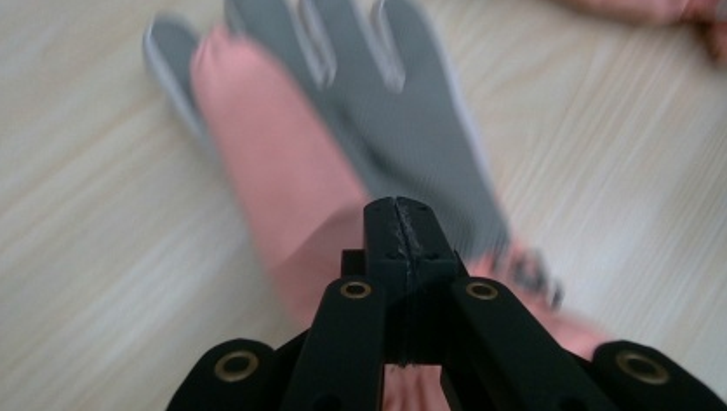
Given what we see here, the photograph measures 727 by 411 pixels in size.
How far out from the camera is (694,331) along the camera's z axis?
15.8cm

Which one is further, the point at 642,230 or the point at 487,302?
the point at 642,230

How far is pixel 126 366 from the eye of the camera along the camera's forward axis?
140mm

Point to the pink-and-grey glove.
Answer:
(341, 171)

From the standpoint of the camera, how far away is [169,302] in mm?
147

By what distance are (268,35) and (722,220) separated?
22.9 cm

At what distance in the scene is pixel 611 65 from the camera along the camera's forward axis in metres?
0.194

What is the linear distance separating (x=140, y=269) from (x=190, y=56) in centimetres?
9.8

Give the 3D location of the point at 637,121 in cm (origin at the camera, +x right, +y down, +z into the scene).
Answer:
(13.5, -4.2, 18.6)

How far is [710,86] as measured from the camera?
0.637 feet

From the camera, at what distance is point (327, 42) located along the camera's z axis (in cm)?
18.2

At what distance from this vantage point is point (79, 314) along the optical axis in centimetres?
14.3

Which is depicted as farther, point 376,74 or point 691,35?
point 691,35

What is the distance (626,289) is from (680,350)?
0.100ft

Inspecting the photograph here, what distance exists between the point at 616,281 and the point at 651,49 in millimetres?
128

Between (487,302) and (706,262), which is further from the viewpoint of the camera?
(706,262)

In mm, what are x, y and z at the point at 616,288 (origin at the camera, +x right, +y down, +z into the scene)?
(109, 35, 161)

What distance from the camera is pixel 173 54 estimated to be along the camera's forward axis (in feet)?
0.567
